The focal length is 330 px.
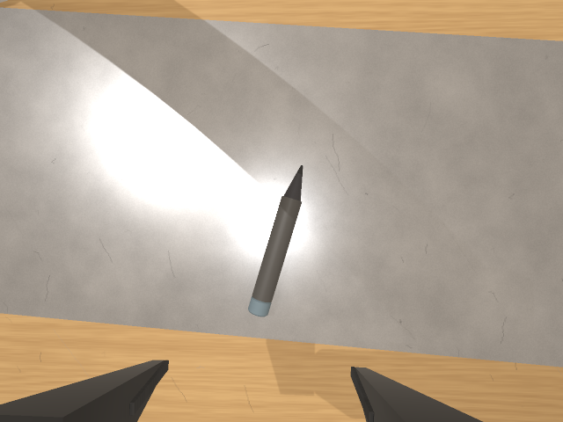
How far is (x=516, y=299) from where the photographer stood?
0.21m

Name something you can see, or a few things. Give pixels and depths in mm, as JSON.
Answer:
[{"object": "marker", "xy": [276, 248], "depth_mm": 205}]

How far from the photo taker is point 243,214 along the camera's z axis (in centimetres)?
22.0

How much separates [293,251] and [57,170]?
6.76 inches

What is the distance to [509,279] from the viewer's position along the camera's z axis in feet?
0.70

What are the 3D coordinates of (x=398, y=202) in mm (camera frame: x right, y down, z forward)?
(78, -6, 216)

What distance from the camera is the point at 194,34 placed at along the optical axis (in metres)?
0.22

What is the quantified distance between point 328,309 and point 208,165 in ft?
0.41

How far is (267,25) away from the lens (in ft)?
0.72

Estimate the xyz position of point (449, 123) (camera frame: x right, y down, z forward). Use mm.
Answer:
(110, -58, 214)

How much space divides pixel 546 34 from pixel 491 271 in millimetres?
159

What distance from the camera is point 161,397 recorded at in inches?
8.80

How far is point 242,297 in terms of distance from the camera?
0.22 m

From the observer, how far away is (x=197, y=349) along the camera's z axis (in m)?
0.22

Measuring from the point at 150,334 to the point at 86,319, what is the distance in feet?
0.15
